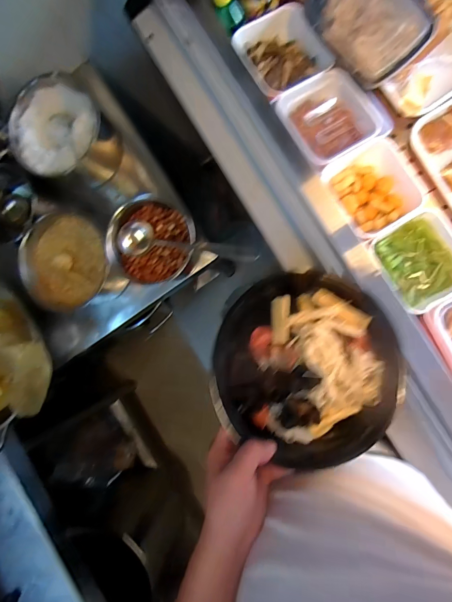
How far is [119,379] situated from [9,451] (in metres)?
0.746

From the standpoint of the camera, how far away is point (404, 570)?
259mm

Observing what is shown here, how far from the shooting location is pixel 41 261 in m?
0.639

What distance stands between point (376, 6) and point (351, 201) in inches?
12.72

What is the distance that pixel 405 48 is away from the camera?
0.558 metres

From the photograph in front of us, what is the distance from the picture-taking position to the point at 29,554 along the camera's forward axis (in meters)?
0.772

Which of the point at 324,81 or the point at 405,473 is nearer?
the point at 405,473

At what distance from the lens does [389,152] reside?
61.2 centimetres

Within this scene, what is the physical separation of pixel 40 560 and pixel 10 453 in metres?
0.257

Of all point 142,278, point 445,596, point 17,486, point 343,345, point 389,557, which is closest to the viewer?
point 445,596

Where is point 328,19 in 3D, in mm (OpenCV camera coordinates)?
(185, -511, 598)

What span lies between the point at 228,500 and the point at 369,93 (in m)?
0.694

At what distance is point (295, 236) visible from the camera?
0.505 metres

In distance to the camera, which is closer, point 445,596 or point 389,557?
point 445,596

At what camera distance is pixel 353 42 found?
583 millimetres

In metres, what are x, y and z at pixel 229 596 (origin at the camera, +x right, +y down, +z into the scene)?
(0.004, 0.302, 0.337)

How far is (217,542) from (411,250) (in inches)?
21.46

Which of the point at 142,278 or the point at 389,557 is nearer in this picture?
the point at 389,557

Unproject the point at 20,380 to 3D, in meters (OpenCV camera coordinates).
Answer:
(-0.372, 0.145, 0.598)

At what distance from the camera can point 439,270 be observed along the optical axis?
0.591 m

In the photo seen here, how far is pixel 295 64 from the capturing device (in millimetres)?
629

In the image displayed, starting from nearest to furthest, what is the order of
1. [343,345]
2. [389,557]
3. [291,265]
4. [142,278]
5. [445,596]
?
[445,596] → [389,557] → [343,345] → [291,265] → [142,278]

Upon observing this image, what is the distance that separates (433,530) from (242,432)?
207 millimetres
